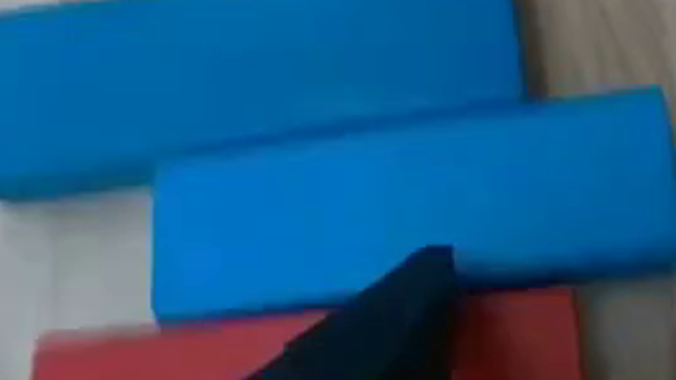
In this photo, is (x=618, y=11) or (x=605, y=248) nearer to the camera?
(x=605, y=248)

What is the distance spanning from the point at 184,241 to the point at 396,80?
3.8cm

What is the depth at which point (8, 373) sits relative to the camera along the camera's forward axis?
0.466 ft

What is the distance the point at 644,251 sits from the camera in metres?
0.106

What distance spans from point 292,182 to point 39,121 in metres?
0.042

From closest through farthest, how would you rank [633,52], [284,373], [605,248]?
[284,373], [605,248], [633,52]

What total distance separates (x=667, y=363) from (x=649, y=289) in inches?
0.43

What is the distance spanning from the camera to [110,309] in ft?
0.461

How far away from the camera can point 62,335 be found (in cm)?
14.2

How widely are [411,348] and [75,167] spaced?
7.5cm

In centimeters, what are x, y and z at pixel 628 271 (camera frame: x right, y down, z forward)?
(4.1, 1.2, 11.1)

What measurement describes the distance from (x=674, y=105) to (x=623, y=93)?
0.017 meters

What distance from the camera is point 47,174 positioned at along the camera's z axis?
0.135 metres

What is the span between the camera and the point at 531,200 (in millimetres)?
112

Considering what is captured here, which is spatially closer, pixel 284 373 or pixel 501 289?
pixel 284 373

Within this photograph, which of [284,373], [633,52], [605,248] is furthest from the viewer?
[633,52]

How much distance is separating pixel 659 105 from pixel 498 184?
0.083ft

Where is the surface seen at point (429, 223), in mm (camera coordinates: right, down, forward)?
(13, 5, 115)

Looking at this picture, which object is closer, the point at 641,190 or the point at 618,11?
the point at 641,190

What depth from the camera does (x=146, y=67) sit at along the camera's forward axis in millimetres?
135

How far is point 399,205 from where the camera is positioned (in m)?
0.117

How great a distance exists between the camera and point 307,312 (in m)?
0.117

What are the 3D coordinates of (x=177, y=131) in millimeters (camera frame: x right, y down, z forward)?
(-23, -9, 130)
